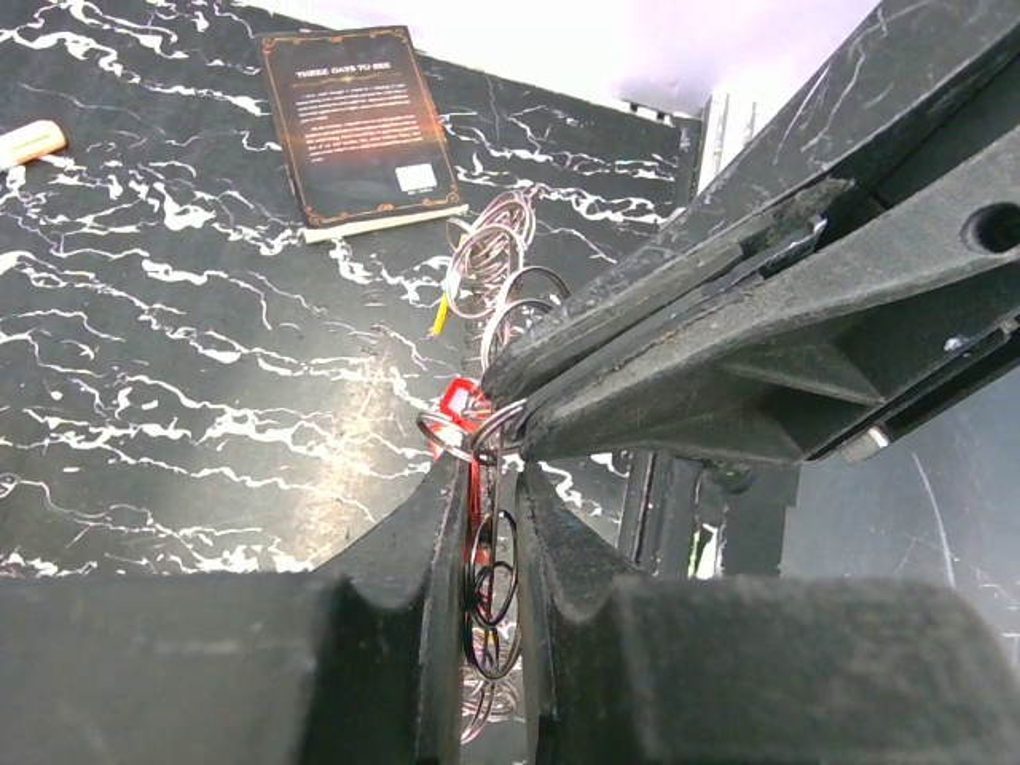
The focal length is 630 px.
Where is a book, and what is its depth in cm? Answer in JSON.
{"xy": [359, 131], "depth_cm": 55.6}
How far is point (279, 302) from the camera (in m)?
0.511
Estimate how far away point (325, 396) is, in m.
0.494
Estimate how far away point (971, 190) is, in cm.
9.7
